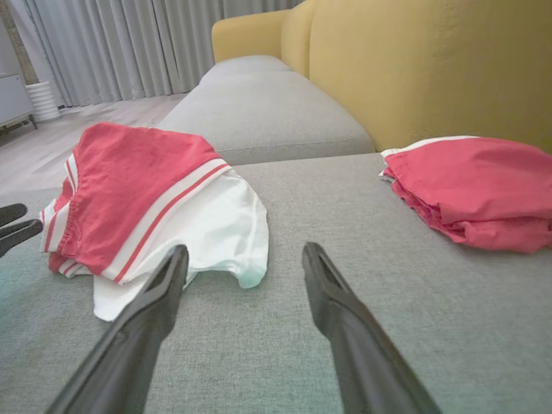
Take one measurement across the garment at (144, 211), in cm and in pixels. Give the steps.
Actual span ≈ 17.6 cm
Edges: (43, 236), (250, 187)
Span in pixels = √((250 − 43)² + (236 − 187)²) = 213 px
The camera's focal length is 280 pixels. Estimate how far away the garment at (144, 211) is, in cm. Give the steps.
Distance = focal length × actual span ÷ span in pixels = 280 × 17.6 ÷ 213 = 23.1 cm
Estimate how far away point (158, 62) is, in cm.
327.3
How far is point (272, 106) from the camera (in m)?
0.74
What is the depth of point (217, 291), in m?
0.20
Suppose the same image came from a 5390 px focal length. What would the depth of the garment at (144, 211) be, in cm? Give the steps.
Distance = focal length × actual span ÷ span in pixels = 5390 × 17.6 ÷ 213 = 445.4 cm
